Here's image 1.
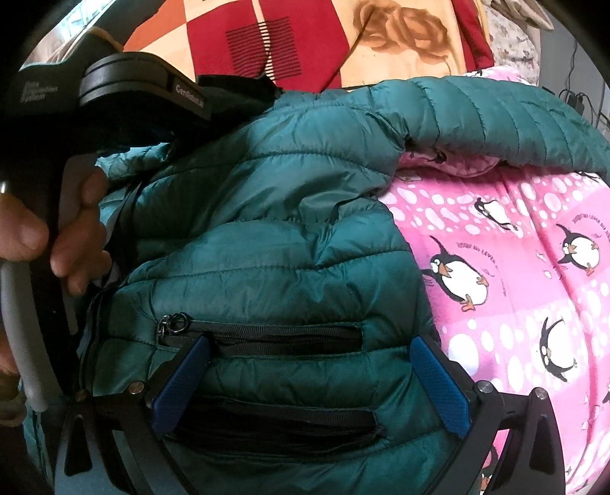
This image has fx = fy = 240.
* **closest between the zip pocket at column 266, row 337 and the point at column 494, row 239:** The zip pocket at column 266, row 337.
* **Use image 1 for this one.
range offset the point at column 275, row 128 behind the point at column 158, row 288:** 2 cm.
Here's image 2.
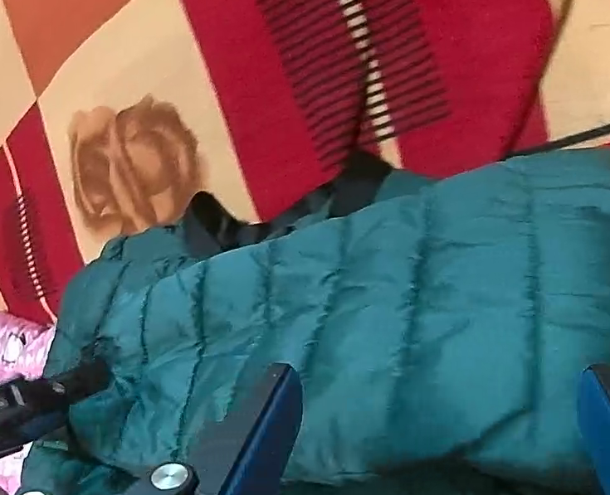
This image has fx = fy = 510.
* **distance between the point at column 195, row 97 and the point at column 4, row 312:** 51 cm.
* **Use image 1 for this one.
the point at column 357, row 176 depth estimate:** 14 cm.
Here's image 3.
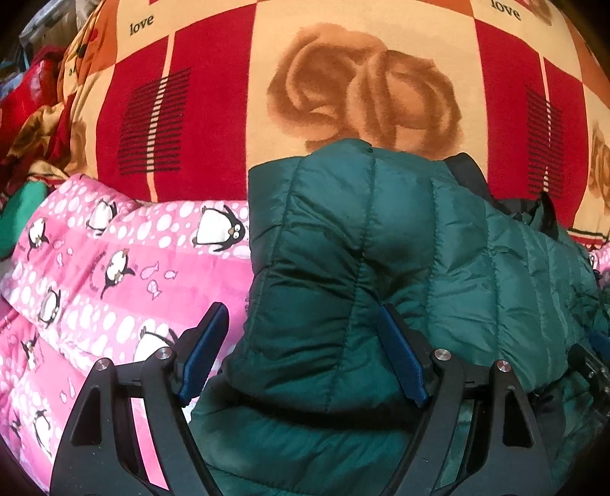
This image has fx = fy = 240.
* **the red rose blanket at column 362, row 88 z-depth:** 18 cm.
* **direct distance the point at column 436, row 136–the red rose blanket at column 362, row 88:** 9 cm.
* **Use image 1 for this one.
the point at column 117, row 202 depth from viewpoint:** 16 cm.
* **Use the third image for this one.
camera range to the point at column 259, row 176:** 16 cm.
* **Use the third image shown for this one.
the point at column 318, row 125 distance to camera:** 20 cm.
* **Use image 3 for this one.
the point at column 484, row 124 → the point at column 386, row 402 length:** 27 cm.
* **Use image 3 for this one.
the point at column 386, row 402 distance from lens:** 8 cm.
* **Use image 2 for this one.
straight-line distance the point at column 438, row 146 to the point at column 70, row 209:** 41 cm.
